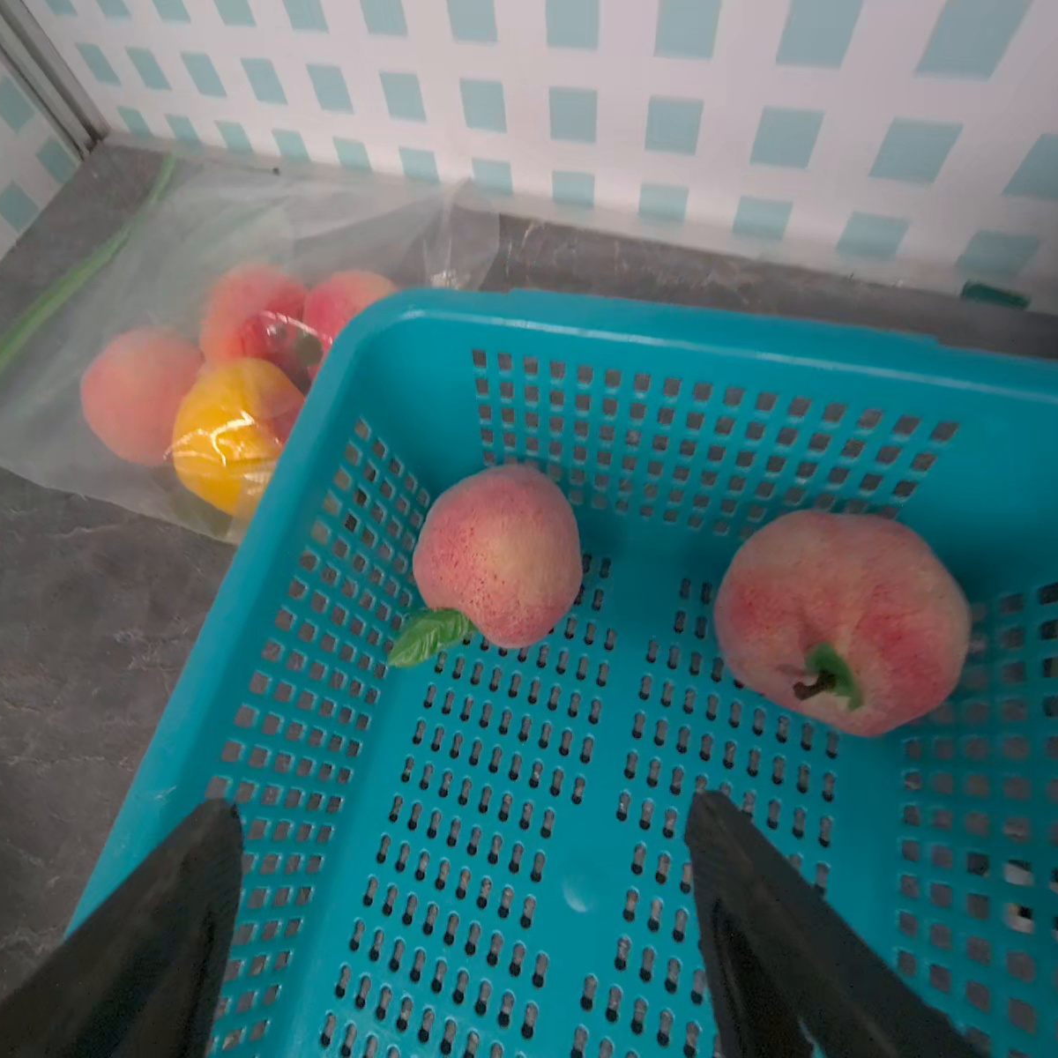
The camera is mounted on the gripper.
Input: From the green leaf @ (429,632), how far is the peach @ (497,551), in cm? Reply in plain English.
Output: The distance separating the green leaf @ (429,632) and the peach @ (497,551) is roughly 5.9 centimetres.
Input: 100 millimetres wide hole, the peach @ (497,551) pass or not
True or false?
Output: True
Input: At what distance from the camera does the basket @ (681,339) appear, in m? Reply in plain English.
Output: The basket @ (681,339) has a depth from the camera of 0.205 metres.
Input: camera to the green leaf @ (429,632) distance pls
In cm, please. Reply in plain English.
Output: Relative to the camera, the green leaf @ (429,632) sits at a depth of 26.3 centimetres.
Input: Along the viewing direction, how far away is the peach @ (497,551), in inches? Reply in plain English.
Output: In this image, the depth of the peach @ (497,551) is roughly 8.9 inches.
